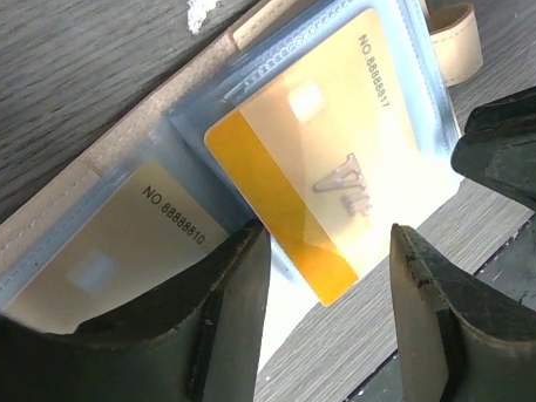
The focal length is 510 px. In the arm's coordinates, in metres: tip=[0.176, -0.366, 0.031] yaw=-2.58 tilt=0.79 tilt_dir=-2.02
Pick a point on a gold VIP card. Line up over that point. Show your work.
Gold VIP card: pixel (313, 150)
Going straight down, the gripper lands at: (322, 229)
Offset right in the picture ≈ -0.002 m
Offset up in the picture ≈ 0.026 m
Picture right, in the arm's axes = (cos(yaw), sin(yaw)) = (cos(-2.58), sin(-2.58)) = (-0.846, -0.533)
Picture up, in the arm's axes = (-sin(yaw), cos(yaw)) = (0.533, -0.846)
Move = offset right · picture right + offset up · picture up = -0.002 · (-0.846, -0.533) + 0.026 · (0.533, -0.846) = (0.016, -0.021) m
Goal = tip + move = (0.176, -0.366) + (0.016, -0.021) = (0.192, -0.387) m
Length of the move = √(0.016² + (-0.021)²) = 0.026 m
Lined up before moving (within 0.02 m)? 0.026 ≥ 0.02, so no
